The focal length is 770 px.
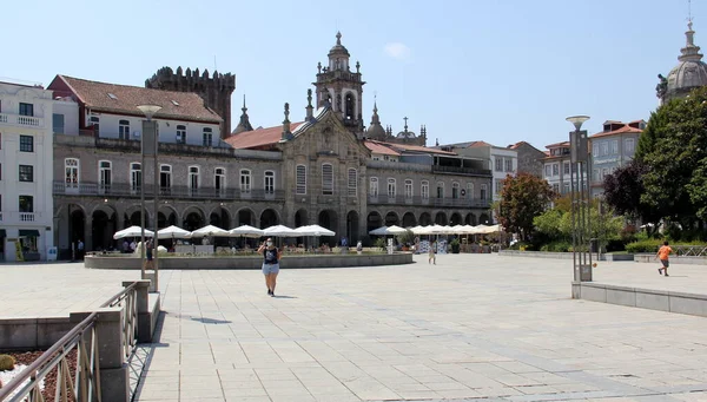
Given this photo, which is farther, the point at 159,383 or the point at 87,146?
the point at 87,146

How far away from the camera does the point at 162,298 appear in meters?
18.8

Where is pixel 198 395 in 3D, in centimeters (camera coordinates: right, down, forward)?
(-161, 203, 802)

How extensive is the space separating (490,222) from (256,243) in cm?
2946

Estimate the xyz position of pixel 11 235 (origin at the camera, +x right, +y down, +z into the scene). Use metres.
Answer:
(-19.91, 1.99, 44.81)

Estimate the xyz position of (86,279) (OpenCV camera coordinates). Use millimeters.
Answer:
(-8722, 2580, 25172)

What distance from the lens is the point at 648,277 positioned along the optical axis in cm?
2530

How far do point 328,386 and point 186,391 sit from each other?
152 centimetres

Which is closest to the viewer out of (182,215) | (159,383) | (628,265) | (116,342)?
(116,342)

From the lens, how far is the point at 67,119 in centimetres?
5166

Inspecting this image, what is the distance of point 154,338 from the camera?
39.4 ft

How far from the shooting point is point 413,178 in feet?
233

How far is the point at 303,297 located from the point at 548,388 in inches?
453

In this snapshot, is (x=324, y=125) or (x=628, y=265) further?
(x=324, y=125)

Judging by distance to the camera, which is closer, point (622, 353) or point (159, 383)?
point (159, 383)

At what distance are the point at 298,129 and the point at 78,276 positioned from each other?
3615 cm

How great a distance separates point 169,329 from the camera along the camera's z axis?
13156 millimetres

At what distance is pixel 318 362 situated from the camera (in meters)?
9.91

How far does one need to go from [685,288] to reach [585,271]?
7.90 ft

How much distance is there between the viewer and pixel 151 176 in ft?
179

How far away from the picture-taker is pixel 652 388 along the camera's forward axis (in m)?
8.32

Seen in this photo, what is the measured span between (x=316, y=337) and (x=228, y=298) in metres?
7.24

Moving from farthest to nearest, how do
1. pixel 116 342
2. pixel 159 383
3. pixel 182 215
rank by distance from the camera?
pixel 182 215
pixel 159 383
pixel 116 342
